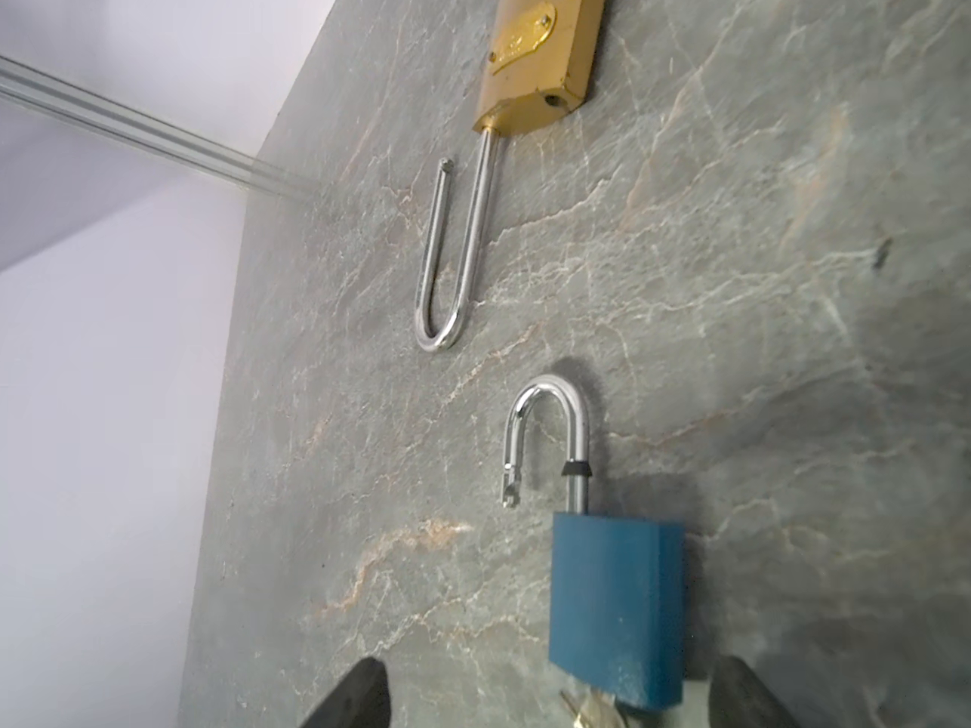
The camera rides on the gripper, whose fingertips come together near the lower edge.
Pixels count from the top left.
Prompt: How far does the blue padlock located at (618,578) sit to either side of the jaws? I need it in centimetres.
Response: right 1.7 cm

Prompt: Which way is the brass-gold padlock located at (552,2) from the fingertips, left or right, and how far? I need it in centimetres.
Response: right 0.4 cm

Prompt: Advance the TCP 1 cm along its approach direction: would it remain short of the blue padlock located at (618,578)?
Response: yes

Prompt: What's the vertical misalignment between the gripper heading and the brass-gold padlock located at (552,2), seen in the wrist cam? I need it in centimetres.
Response: up 11.8 cm

